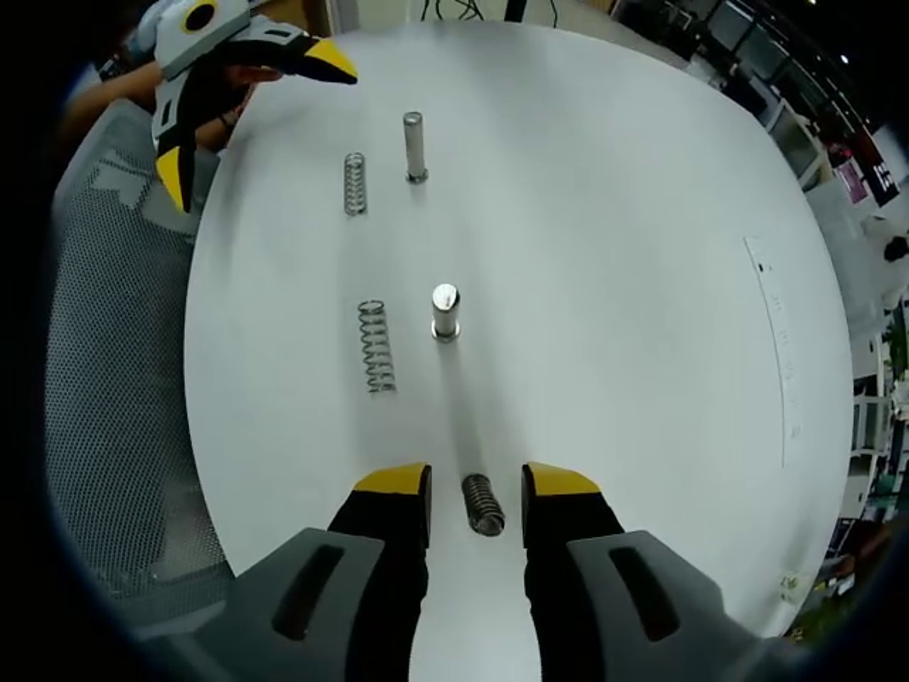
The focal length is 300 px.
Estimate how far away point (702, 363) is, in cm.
19.0
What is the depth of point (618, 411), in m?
0.177
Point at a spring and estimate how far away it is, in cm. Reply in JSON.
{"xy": [374, 326], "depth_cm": 17.5}
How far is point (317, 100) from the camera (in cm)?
21.8
